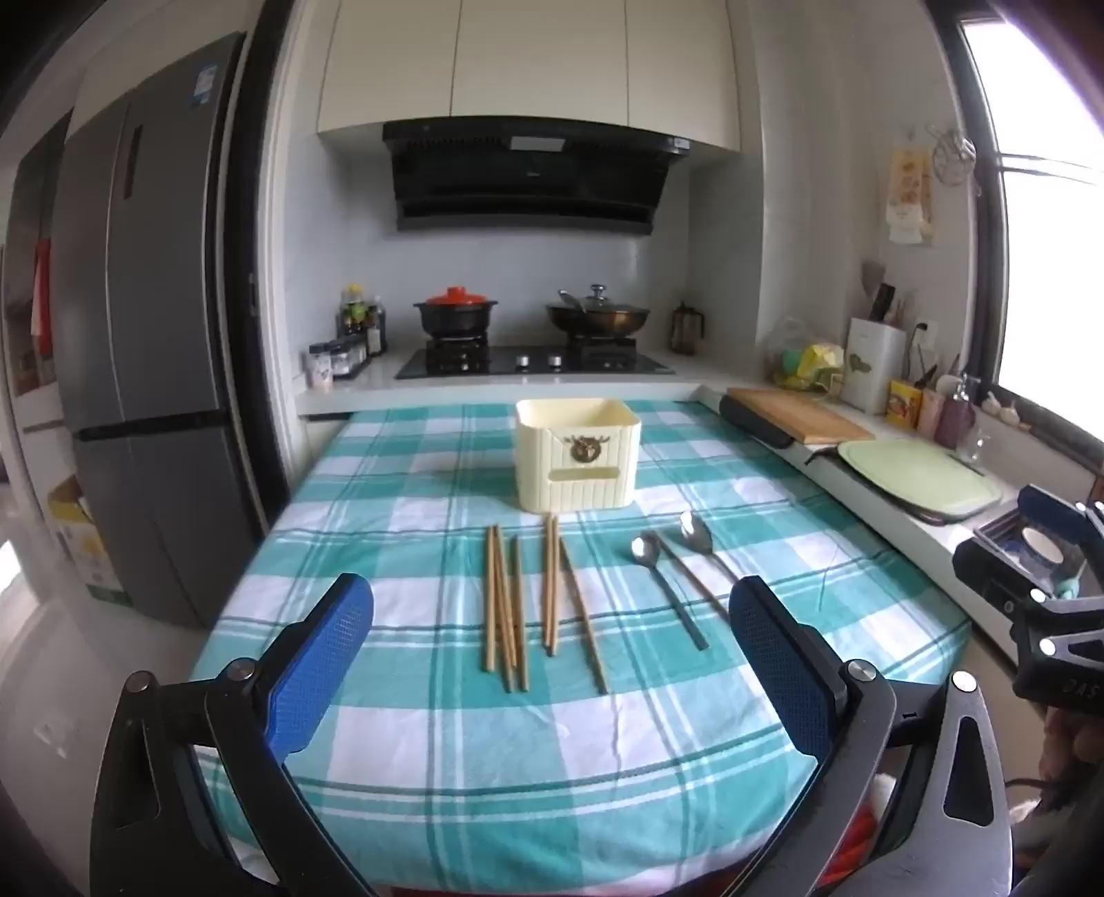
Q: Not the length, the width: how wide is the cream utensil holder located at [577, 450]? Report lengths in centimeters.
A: About 16.4 cm
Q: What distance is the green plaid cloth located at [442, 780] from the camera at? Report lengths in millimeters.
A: About 231 mm
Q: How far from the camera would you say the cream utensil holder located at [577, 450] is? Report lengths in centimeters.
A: About 54.7 cm
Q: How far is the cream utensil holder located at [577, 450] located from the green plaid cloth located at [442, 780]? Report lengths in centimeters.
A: About 41.0 cm
